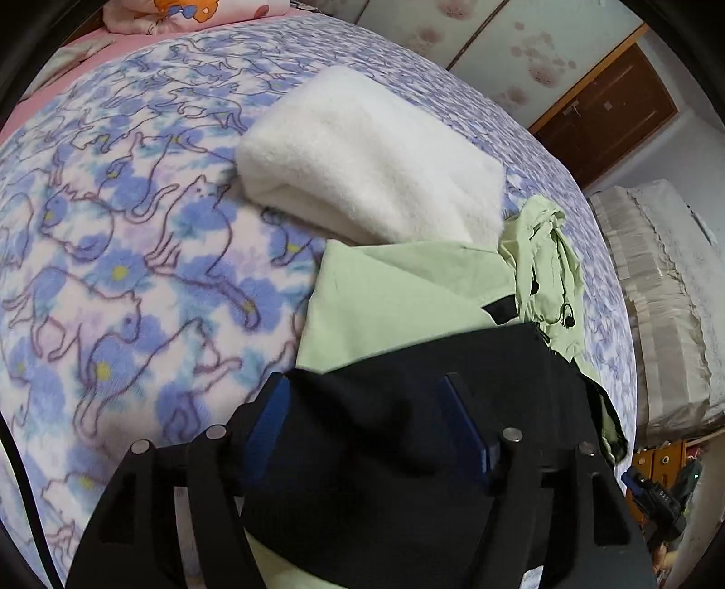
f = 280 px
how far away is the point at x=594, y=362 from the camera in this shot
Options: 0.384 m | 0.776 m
0.384 m
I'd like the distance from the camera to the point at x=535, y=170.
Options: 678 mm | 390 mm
678 mm
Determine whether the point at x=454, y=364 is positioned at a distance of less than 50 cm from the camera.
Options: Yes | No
Yes
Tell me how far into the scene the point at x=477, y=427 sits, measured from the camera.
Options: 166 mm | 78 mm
78 mm
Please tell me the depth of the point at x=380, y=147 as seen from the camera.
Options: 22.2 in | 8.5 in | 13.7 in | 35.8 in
8.5 in
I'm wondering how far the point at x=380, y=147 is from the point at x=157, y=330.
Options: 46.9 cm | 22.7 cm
22.7 cm
